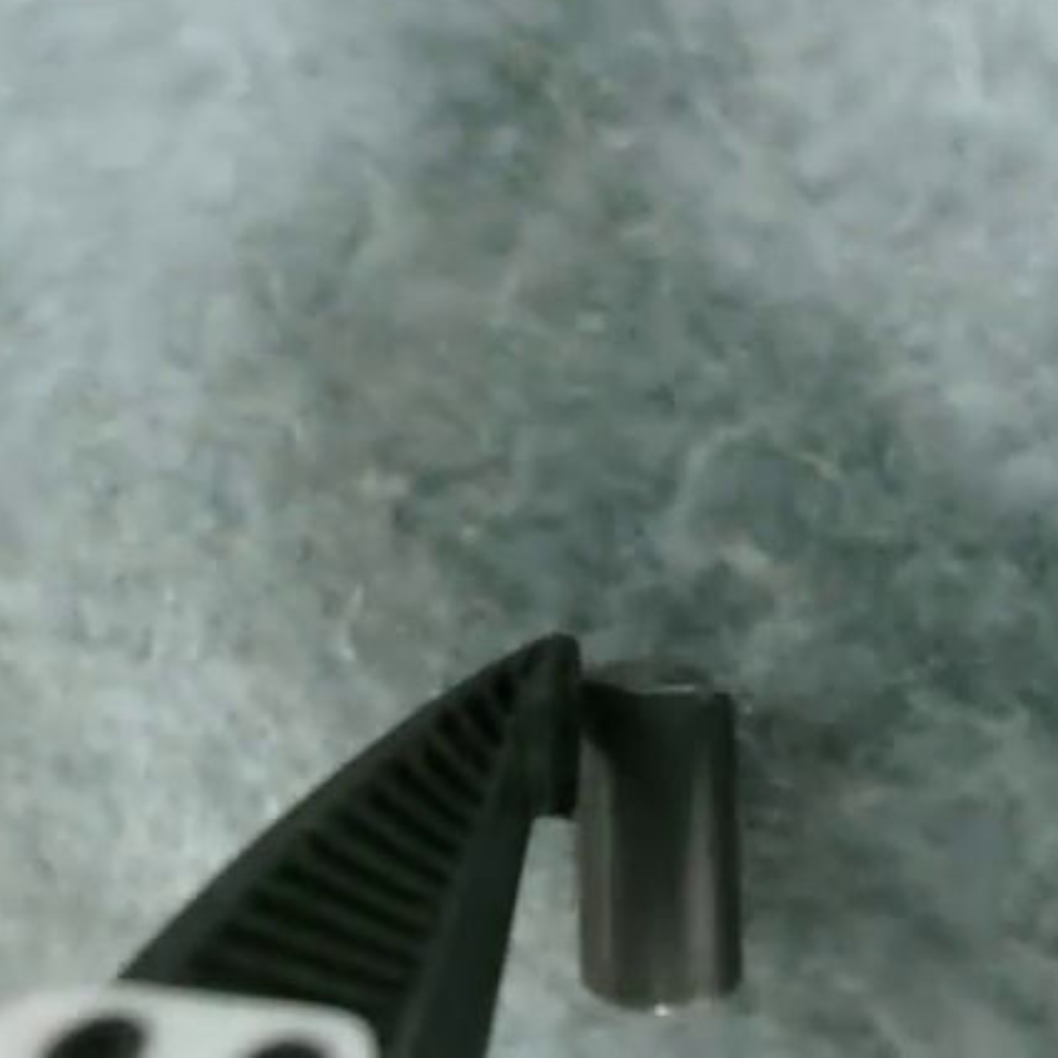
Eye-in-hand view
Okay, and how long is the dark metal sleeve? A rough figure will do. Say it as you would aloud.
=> three centimetres
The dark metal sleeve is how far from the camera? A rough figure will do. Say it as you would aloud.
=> twelve centimetres
